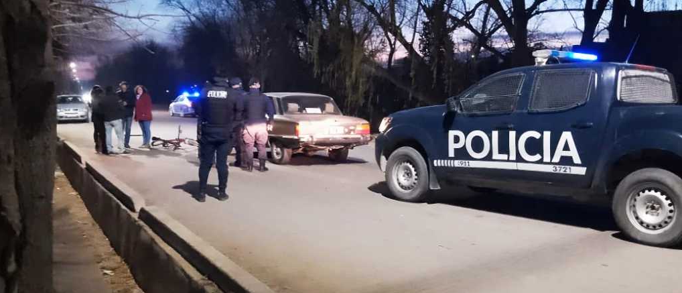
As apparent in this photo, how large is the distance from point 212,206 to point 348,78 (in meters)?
16.7

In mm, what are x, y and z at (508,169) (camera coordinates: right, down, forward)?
(2035, 284, 7572)

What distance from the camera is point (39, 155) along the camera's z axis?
9.40ft

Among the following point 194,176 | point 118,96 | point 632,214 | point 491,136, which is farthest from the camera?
point 118,96

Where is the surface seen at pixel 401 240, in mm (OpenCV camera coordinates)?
(654, 1012, 6735)

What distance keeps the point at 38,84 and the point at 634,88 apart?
6.19m

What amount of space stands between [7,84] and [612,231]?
6494mm

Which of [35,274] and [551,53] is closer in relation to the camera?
[35,274]

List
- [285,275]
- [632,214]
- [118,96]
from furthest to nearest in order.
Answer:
[118,96]
[632,214]
[285,275]

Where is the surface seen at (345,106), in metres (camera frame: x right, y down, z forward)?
(0.18, -1.69, 26.28)

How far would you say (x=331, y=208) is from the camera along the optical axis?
8.58 m

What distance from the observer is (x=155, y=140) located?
1709 centimetres

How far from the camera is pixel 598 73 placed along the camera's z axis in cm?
689

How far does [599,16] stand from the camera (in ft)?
73.9

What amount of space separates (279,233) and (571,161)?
3.36m

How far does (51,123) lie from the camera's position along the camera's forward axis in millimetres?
2948

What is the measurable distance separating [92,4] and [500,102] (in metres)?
4.99

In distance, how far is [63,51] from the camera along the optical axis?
13698 mm

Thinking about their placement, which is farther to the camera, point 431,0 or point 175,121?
point 175,121

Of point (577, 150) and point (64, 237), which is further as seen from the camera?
point (64, 237)

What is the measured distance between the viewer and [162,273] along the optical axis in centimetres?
546

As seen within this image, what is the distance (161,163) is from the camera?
45.4 feet

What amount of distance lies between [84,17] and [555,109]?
5576mm
